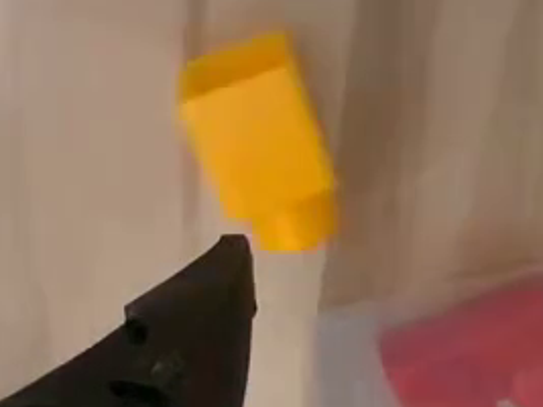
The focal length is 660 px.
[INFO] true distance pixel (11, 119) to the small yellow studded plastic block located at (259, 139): 7.9 cm
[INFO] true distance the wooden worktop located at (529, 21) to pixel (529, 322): 9.4 cm
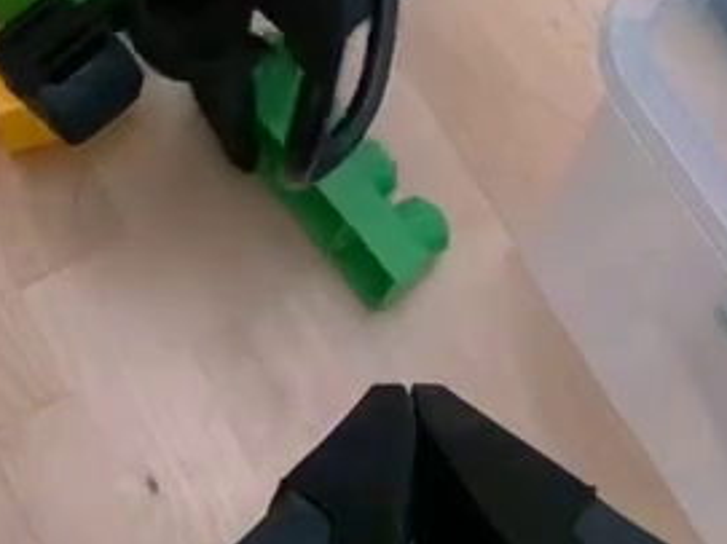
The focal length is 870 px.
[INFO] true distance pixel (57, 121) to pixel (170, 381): 10.4 cm
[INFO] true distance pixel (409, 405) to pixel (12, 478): 25.5 cm
